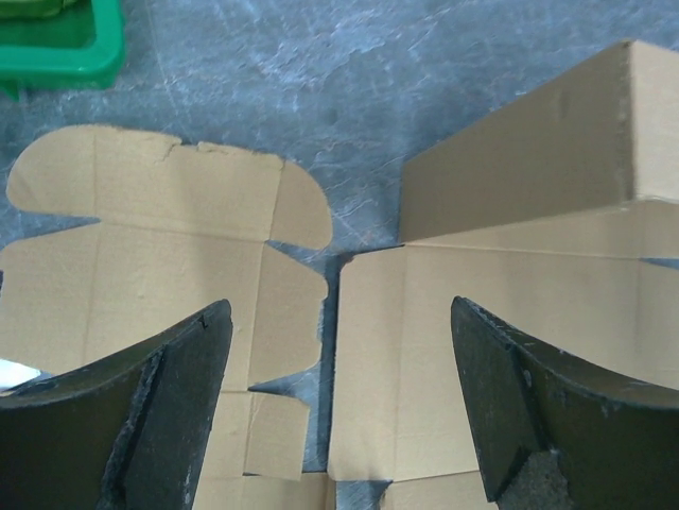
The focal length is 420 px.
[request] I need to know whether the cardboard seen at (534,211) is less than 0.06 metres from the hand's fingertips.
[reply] No
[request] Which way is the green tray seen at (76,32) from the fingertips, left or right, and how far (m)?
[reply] It's 0.16 metres to the left.
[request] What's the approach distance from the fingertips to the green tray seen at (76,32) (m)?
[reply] 0.18 metres more.
